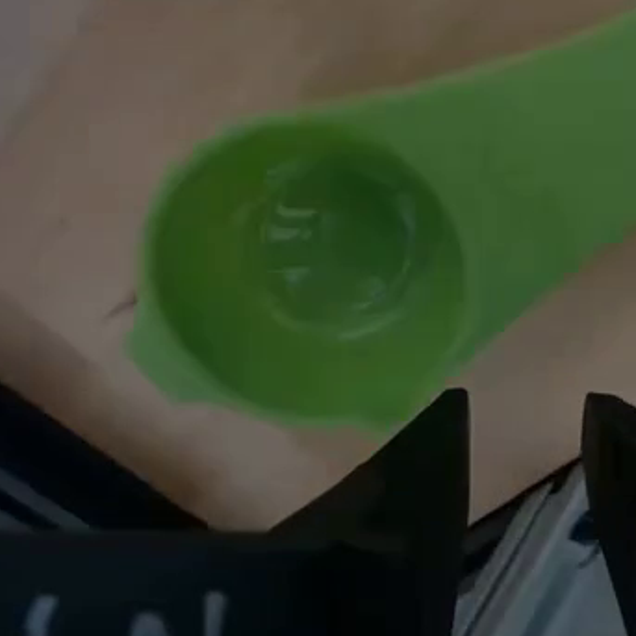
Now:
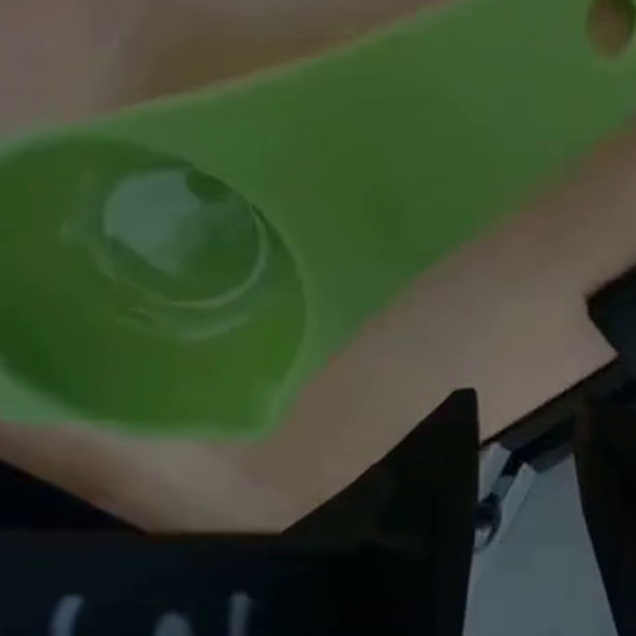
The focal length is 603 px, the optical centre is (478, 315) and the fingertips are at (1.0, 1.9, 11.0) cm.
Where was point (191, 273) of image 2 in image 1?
[346, 273]
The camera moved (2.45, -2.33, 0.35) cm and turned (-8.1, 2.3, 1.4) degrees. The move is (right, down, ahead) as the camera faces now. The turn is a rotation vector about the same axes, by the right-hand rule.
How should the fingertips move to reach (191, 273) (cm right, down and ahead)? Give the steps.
Match in image 1: (346, 273)
Lens distortion: small
With the camera's turn undone = (346, 273) rotated by (8.1, -2.3, -1.4) degrees = (315, 189)
Shift in x = 315 - 191 = 124 px
Pixels from centre = 315 - 478 = -163 px
Depth = (focal length * move right - pixels from centre * move ahead) / shift = (603 * 2.45 - (-163) * 0.35) / 124 = (1477.35 - (-57.05)) / 124 = 1534.4 / 124 = 12.4 cm
Right of the camera = (x - centre x) * depth / focal length = (191 - 478) * 12.4 / 603 = -5.9 cm
Down from the camera = (y - centre y) * depth / focal length = (273 - 315) * 12.4 / 603 = -0.9 cm
From the fingertips = (right, down, depth) - fingertips = (-5.9, -0.9, 12.4) - (1.0, 1.9, 11.0) = (-6.9, -2.8, 1.4) cm
Between the fingers? no
